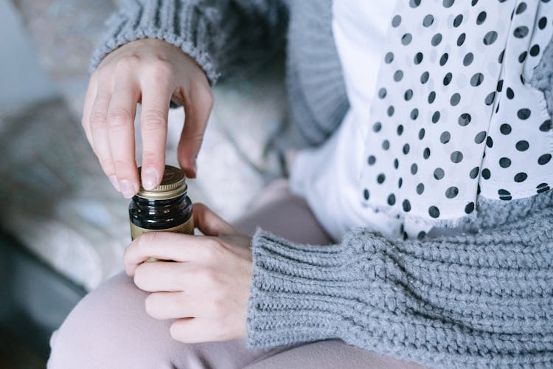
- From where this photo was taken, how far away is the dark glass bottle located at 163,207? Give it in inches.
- It's roughly 23.6 inches from the lens.
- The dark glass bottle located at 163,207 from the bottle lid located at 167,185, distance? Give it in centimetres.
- Approximately 2.4 centimetres.
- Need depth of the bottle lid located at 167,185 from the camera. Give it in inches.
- The bottle lid located at 167,185 sits about 23.0 inches away.
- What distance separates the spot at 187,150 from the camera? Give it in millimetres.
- About 689 millimetres.
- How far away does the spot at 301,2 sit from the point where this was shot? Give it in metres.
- Roughly 0.806 metres.
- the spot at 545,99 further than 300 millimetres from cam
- Yes.
